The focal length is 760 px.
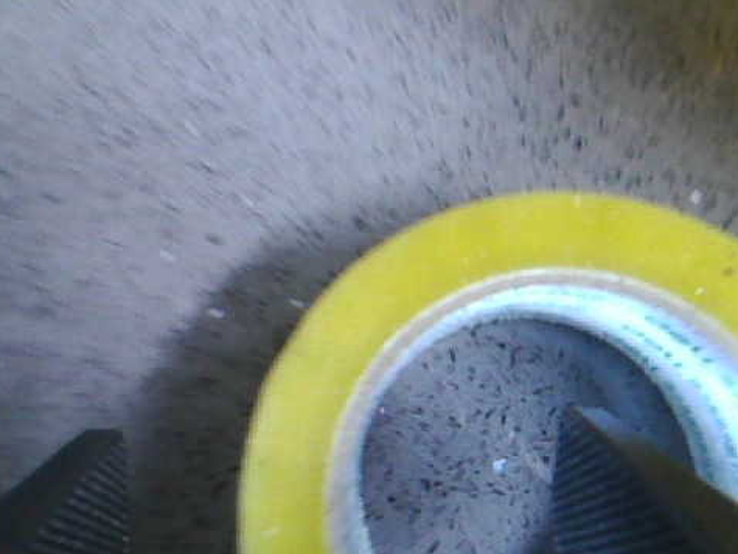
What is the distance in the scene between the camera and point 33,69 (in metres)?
0.203

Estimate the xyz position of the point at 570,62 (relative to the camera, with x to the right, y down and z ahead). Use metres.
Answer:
(0.052, -0.055, 0.196)

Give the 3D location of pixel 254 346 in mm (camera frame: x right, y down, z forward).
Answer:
(-28, 17, 188)

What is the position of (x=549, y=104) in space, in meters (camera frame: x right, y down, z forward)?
(0.046, -0.044, 0.195)

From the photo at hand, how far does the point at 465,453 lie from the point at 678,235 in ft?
0.232

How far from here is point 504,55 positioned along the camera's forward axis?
19.8 cm

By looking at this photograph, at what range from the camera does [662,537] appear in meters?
0.084

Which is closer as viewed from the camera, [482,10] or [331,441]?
[331,441]

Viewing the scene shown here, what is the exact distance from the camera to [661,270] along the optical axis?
141mm

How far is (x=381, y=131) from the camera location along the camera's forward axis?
19.7 cm

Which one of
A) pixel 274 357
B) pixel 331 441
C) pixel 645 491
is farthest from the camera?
pixel 274 357

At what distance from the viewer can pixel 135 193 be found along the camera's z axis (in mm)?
197

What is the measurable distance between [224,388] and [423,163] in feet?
0.247

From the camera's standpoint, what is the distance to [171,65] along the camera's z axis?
0.203m

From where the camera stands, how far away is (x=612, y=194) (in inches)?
7.43

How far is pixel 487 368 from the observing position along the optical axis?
18.1 centimetres

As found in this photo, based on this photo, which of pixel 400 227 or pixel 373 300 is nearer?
pixel 373 300

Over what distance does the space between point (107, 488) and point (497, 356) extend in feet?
0.338

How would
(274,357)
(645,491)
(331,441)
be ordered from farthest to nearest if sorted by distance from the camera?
(274,357)
(331,441)
(645,491)

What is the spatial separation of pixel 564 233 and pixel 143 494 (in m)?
0.116

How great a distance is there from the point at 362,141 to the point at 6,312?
10.0 cm

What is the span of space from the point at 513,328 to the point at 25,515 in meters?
0.121

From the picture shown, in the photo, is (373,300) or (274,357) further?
(274,357)
